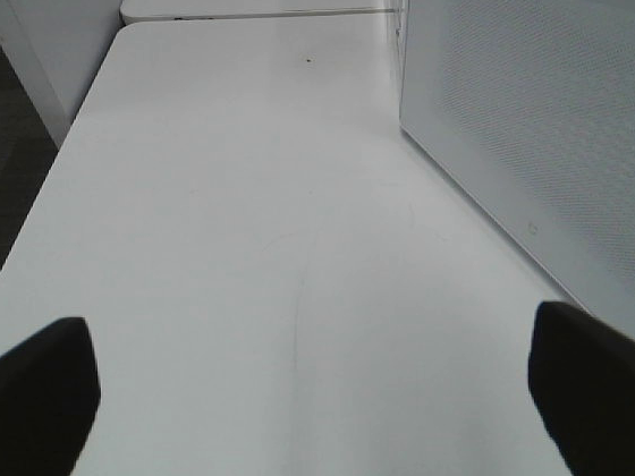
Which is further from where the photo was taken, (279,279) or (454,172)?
(454,172)

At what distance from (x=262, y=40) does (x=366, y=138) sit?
222 millimetres

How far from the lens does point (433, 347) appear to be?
0.396 meters

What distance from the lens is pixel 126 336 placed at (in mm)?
419

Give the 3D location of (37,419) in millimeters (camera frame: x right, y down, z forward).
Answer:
(-49, 32, 99)

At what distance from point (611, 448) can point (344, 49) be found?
1.988ft

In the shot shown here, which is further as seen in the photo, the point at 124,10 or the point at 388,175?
the point at 124,10

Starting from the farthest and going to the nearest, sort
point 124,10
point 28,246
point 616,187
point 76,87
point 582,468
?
point 124,10 → point 76,87 → point 28,246 → point 616,187 → point 582,468

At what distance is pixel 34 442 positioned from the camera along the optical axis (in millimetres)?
98

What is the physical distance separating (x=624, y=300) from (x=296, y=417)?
222 millimetres

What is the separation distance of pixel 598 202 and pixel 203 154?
1.151 feet

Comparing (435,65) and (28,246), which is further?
(28,246)

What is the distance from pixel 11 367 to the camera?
0.312 ft

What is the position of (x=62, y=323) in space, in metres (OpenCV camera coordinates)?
(-0.051, 0.017, 0.113)

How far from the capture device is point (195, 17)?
0.716 metres

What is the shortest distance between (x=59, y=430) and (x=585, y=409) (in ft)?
0.318

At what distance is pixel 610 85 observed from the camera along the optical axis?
0.985 ft

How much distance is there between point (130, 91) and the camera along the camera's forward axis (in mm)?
620

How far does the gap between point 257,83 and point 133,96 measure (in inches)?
5.42

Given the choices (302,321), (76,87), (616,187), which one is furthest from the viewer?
(76,87)

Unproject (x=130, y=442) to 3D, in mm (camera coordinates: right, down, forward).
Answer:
(-121, 132, 367)

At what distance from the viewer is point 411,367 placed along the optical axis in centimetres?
38.7

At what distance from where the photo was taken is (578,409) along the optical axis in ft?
0.345
